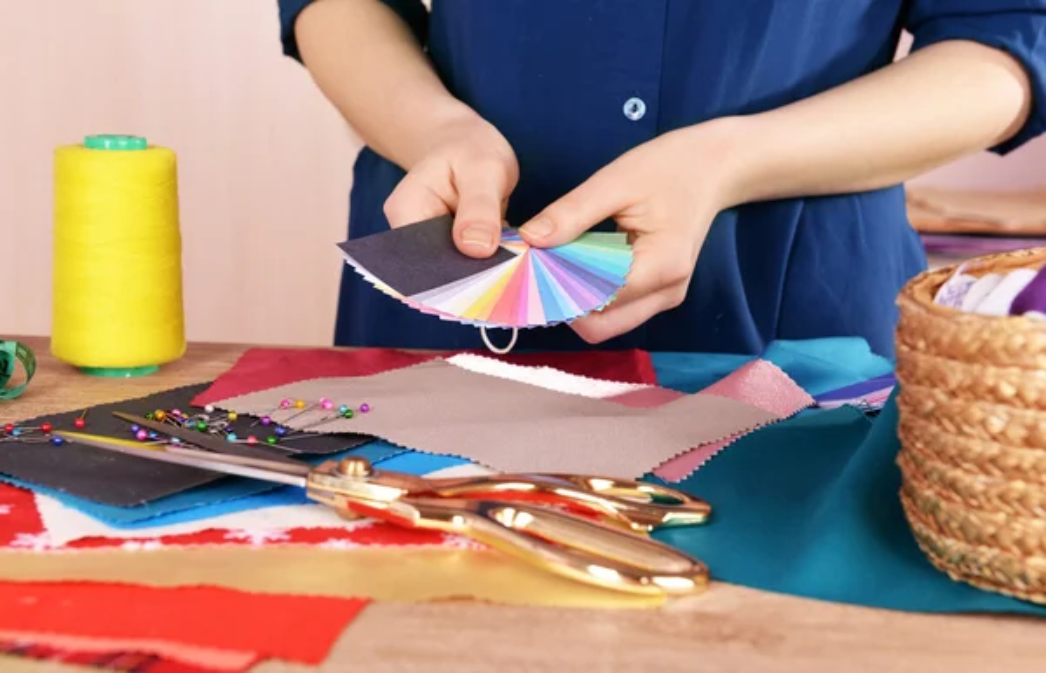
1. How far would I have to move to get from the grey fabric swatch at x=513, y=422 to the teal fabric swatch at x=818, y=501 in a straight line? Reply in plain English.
The distance is about 14.0 centimeters.
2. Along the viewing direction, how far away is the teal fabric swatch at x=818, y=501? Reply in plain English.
Around 70.2 centimeters.
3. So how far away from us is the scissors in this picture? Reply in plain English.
I'd estimate 66.1 centimeters.
